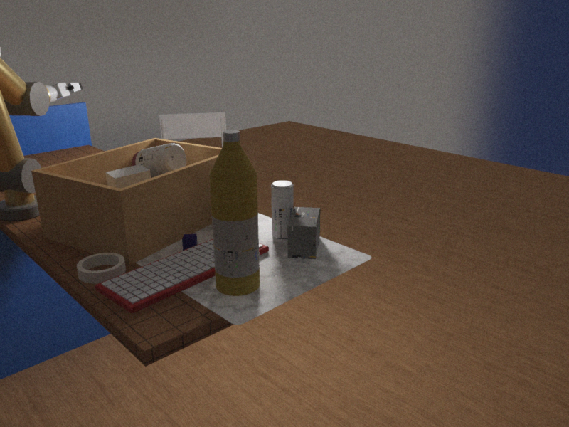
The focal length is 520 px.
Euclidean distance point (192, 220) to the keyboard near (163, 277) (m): 0.27
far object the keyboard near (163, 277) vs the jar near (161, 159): jar
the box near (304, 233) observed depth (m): 1.13
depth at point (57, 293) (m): 2.27
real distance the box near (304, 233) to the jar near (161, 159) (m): 0.43
